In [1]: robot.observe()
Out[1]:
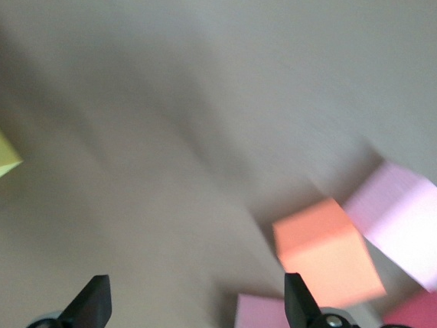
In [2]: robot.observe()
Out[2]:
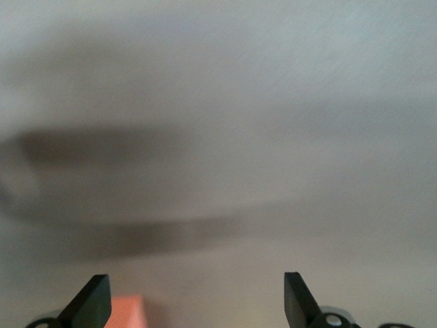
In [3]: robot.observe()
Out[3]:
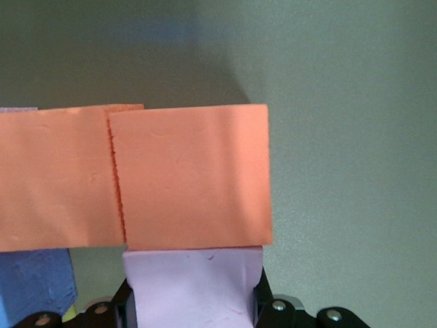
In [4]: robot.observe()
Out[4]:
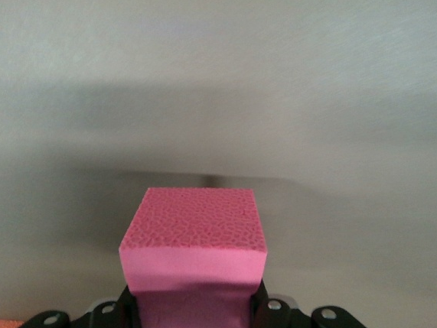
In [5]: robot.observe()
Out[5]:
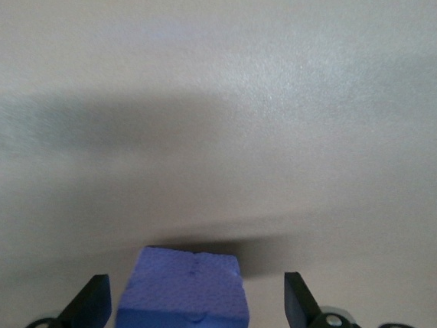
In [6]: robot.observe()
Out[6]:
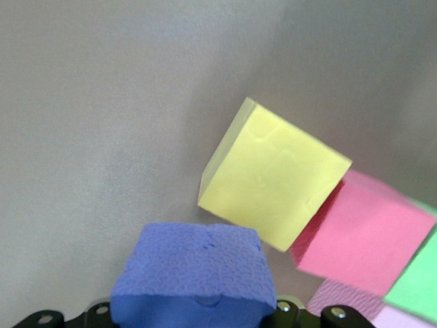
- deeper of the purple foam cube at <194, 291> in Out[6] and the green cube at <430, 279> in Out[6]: green cube
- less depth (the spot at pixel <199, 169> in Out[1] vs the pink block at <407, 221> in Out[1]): pink block at <407, 221> in Out[1]
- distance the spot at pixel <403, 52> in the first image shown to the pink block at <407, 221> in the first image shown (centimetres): 13.7
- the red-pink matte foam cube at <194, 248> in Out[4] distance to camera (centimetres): 11.1
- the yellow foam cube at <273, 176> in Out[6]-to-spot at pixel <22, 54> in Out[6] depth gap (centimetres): 4.3
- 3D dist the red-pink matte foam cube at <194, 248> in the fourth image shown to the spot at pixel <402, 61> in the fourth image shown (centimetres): 16.8
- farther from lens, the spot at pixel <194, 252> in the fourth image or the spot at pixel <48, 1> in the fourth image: spot at pixel <48, 1> in the fourth image
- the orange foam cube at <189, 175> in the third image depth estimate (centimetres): 12.1
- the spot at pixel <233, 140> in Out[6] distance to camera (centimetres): 15.5
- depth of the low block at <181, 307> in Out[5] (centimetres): 12.9
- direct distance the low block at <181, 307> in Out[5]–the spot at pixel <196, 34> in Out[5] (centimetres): 13.4
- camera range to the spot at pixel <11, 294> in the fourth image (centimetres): 26.2
